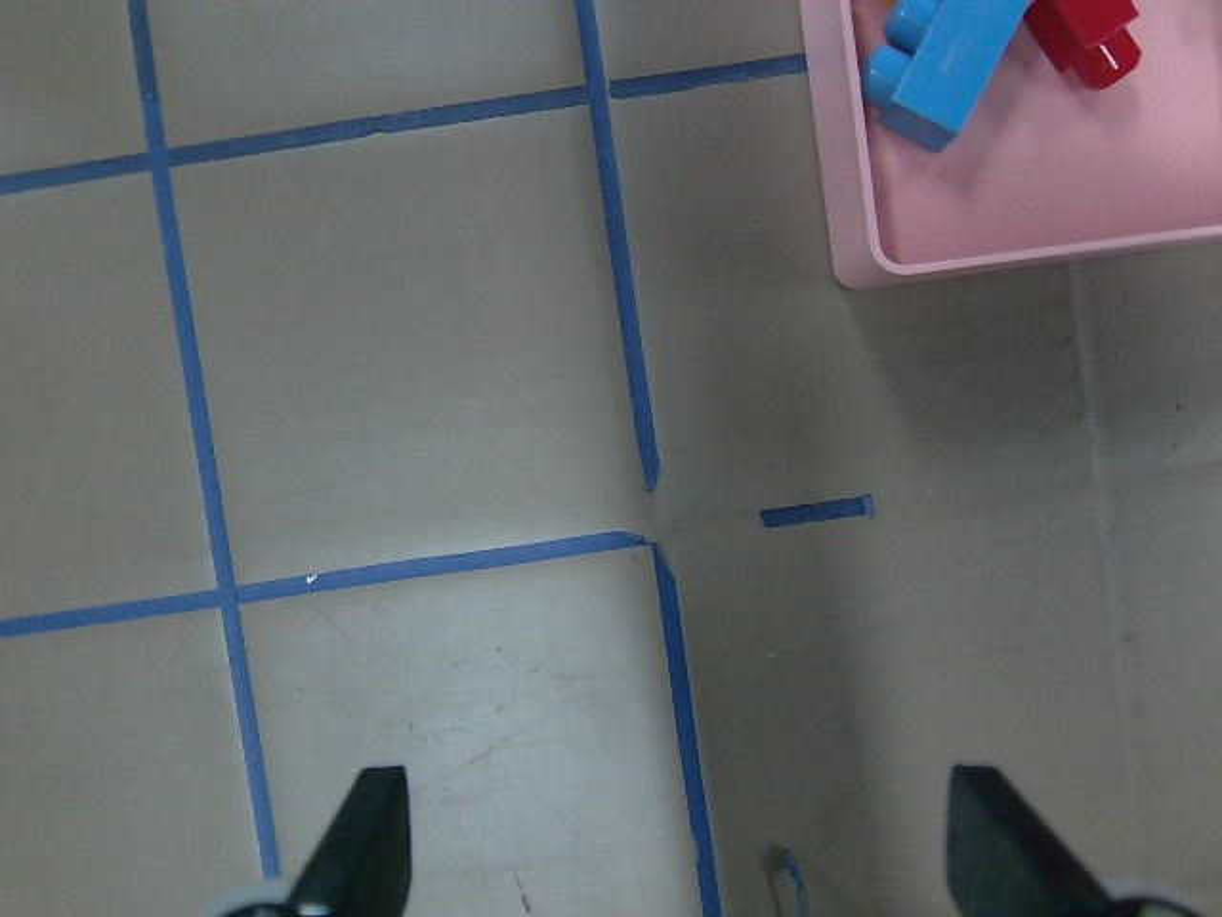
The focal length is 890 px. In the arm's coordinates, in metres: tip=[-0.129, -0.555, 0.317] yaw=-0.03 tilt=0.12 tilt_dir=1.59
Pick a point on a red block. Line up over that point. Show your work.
Red block: pixel (1083, 37)
Where the gripper would land: (647, 570)
Gap right in the picture: about 0.218 m
Gap up in the picture: about 0.265 m
Picture right, in the arm's axes = (cos(yaw), sin(yaw)) = (cos(-0.03), sin(-0.03)) = (1.000, -0.030)
Picture up, in the arm's axes = (-sin(yaw), cos(yaw)) = (0.030, 1.000)
Move = gap right * picture right + gap up * picture up = 0.218 * (1.000, -0.030) + 0.265 * (0.030, 1.000) = (0.226, 0.258) m
Target = tip + move = (-0.129, -0.555) + (0.226, 0.258) = (0.097, -0.297) m
Length of the move = sqrt(0.226^2 + 0.258^2) = 0.343 m
Lined up before the move (within 0.02 m)? 0.343 >= 0.02, so no
